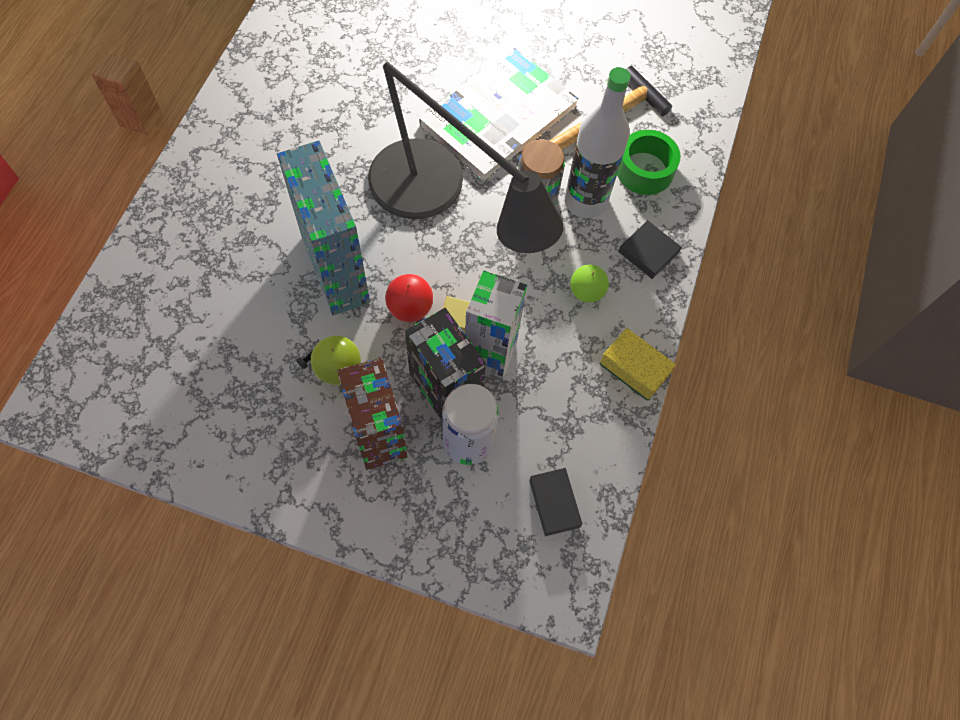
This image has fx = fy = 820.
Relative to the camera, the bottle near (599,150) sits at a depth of one hundred twenty-four centimetres.
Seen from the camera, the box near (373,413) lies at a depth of one hundred ten centimetres.
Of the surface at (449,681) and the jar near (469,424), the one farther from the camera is the surface at (449,681).
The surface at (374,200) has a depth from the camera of one hundred forty-one centimetres.
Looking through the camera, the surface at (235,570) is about one hundred ninety-one centimetres away.
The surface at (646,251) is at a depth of one hundred thirty-six centimetres.
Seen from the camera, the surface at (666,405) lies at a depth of two hundred eleven centimetres.
